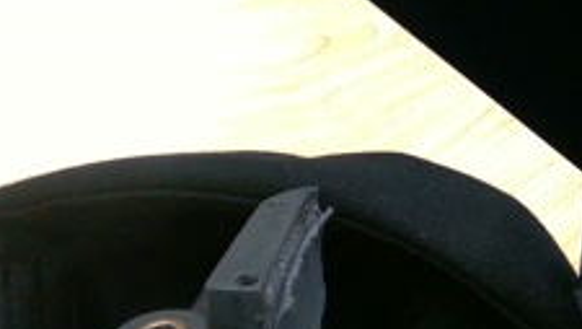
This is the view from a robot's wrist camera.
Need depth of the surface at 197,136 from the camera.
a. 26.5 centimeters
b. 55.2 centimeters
a
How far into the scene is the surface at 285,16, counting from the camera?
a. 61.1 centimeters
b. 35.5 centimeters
b
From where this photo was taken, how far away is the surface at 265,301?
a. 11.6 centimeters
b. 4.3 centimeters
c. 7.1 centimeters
c
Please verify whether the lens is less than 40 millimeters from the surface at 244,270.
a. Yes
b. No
b
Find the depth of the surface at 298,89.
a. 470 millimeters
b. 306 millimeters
b
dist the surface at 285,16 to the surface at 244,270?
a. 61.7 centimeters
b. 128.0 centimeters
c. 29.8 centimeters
c
